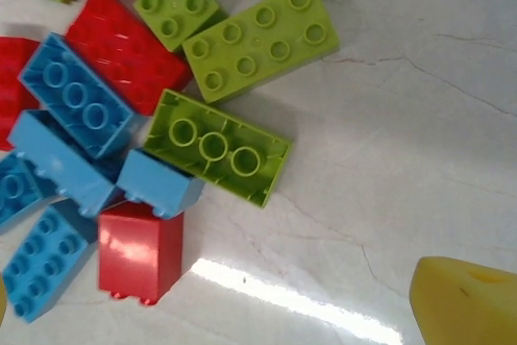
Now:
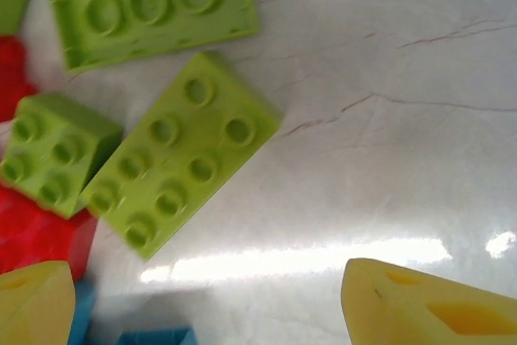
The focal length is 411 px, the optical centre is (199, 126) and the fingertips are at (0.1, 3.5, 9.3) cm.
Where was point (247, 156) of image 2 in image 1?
[313, 53]
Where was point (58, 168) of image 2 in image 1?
[182, 14]
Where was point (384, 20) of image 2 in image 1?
[433, 13]
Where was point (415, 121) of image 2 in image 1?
[423, 85]
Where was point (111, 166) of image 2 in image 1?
[217, 28]
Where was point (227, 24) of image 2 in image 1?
out of view
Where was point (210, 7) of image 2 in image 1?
out of view
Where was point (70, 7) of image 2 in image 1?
out of view
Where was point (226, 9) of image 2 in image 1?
out of view
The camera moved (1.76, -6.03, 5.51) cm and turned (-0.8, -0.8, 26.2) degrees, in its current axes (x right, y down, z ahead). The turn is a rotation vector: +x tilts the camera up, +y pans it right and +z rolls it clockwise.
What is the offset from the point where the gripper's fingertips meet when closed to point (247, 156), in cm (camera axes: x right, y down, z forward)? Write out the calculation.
Same point in image 1: (313, 53)
Lens distortion: small
Corrected for the turn = (313, 53) rotated by (0.8, 0.8, -26.2) degrees = (274, 3)
Disparity in y = 3 - 156 = -153 px
Pixels from centre = 3 - 126 = -123 px
Depth = (focal length * move down - pixels from centre * move ahead) / disparity = (411 * (-6.03) - (-123) * 5.51) / (-153) = (-2478.33 - (-677.73)) / (-153) = -1800.6 / (-153) = 11.8 cm
Right of the camera = (x - centre x) * depth / focal length = (247 - 199) * 11.8 / 411 = 1.4 cm
Down from the camera = (y - centre y) * depth / focal length = (156 - 126) * 11.8 / 411 = 0.9 cm
From the fingertips = (right, down, depth) - fingertips = (1.4, 0.9, 11.8) - (0.1, 3.5, 9.3) = (1.3, -2.6, 2.5) cm
Between the fingers? no
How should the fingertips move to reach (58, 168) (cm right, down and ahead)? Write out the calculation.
Same point in image 1: (182, 14)
Lens distortion: small
Corrected for the turn = (182, 14) rotated by (0.8, 0.8, -26.2) degrees = (138, 26)
Disparity in y = 26 - 168 = -142 px
Pixels from centre = 26 - 126 = -100 px
Depth = (focal length * move down - pixels from centre * move ahead) / disparity = (411 * (-6.03) - (-100) * 5.51) / (-142) = (-2478.33 - (-551)) / (-142) = -1927.33 / (-142) = 13.6 cm
Right of the camera = (x - centre x) * depth / focal length = (58 - 199) * 13.6 / 411 = -4.7 cm
Down from the camera = (y - centre y) * depth / focal length = (168 - 126) * 13.6 / 411 = 1.4 cm
From the fingertips = (right, down, depth) - fingertips = (-4.7, 1.4, 13.6) - (0.1, 3.5, 9.3) = (-4.8, -2.1, 4.3) cm
Between the fingers? no
